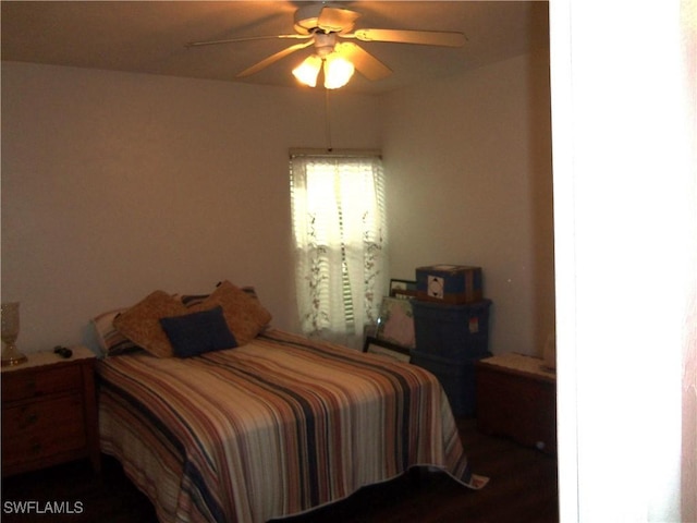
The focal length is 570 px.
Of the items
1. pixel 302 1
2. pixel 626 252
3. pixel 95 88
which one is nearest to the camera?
pixel 626 252

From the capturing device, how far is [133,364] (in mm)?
3357

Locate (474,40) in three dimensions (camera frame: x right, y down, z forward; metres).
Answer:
(0.74, -1.30, 3.39)

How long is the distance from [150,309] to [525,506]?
8.04 ft

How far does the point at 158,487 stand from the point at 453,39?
233 centimetres

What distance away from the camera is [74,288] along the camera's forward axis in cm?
370

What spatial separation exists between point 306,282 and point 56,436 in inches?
82.7

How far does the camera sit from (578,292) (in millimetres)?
574

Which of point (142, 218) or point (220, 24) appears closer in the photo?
point (220, 24)

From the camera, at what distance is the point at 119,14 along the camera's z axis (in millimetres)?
2715

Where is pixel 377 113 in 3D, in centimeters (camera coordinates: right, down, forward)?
(25, -129, 502)

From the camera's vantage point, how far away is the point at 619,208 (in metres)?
0.55

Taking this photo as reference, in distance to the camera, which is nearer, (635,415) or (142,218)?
(635,415)

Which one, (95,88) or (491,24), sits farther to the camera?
(95,88)

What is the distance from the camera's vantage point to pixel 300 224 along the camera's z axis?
4641 mm

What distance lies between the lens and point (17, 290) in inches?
138

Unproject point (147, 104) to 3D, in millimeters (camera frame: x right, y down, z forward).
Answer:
(-1373, -1075, 3928)

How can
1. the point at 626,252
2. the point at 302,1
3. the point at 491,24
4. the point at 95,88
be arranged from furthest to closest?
the point at 95,88, the point at 491,24, the point at 302,1, the point at 626,252

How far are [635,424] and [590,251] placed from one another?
0.18 metres

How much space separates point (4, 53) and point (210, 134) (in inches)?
53.1

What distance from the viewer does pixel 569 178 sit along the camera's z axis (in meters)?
0.57

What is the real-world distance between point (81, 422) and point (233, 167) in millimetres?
2031

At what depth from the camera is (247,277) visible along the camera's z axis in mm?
4406
